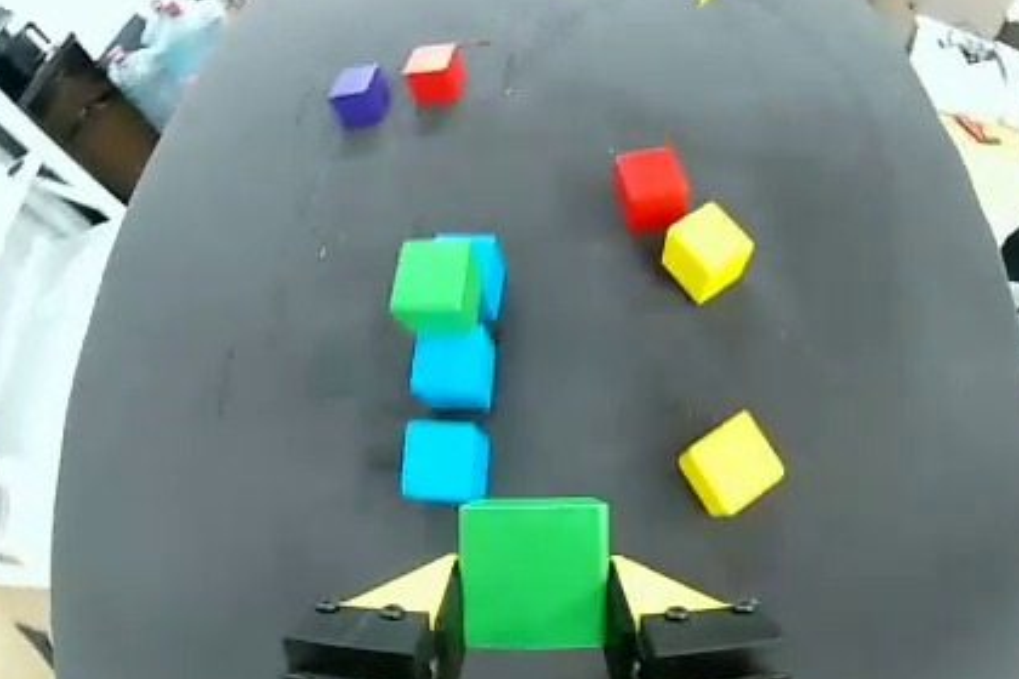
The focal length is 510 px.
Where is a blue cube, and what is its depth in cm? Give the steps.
Pixel: (442, 449)
Endpoints: (442, 503), (449, 423)
Apparent size = sqrt((449 - 442)^2 + (503 - 423)^2) = 80 px
Actual size ≈ 3.4 cm
Distance from the camera = focal length * actual size / apparent size = 510 * 3.4 / 80 = 21.7 cm
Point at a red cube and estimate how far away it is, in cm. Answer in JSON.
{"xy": [651, 183], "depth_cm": 23.7}
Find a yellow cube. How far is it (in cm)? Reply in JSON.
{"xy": [733, 466], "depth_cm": 19.0}
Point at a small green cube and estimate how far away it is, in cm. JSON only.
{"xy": [437, 292], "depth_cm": 19.7}
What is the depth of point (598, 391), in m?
0.238
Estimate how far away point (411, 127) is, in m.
0.308
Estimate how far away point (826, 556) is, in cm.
19.9
